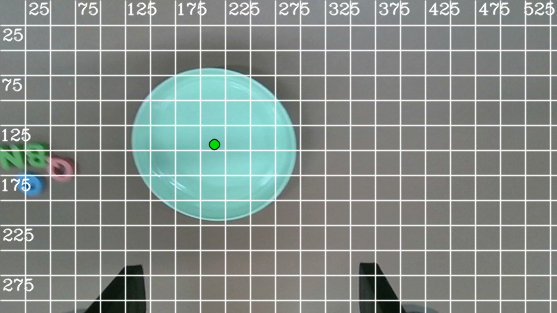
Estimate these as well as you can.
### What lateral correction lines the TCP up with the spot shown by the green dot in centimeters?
Left by 6.4 centimeters.

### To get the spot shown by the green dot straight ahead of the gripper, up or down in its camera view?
Up.

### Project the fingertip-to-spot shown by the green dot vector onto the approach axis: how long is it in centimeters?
30.4 centimeters.

